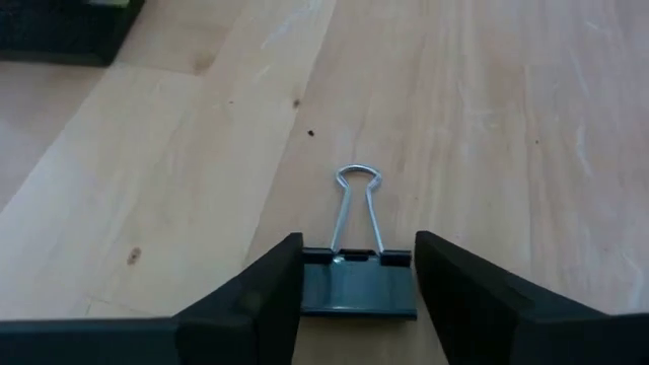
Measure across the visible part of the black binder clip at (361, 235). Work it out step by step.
Physical size: about 4.2 cm
Edge pixels: (358, 317), (364, 166)
Size in pixels = sqrt((364 - 358)^2 + (317 - 166)^2) = 151 px
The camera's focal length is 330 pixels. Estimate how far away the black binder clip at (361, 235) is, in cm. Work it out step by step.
Distance from the camera = focal length * physical size / size in pixels = 330 * 4.2 / 151 = 9.2 cm
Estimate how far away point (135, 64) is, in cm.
11.8
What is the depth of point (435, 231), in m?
0.09
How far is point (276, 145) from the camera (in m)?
0.10
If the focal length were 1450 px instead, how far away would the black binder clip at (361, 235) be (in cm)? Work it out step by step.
Distance from the camera = focal length * physical size / size in pixels = 1450 * 4.2 / 151 = 40.3 cm
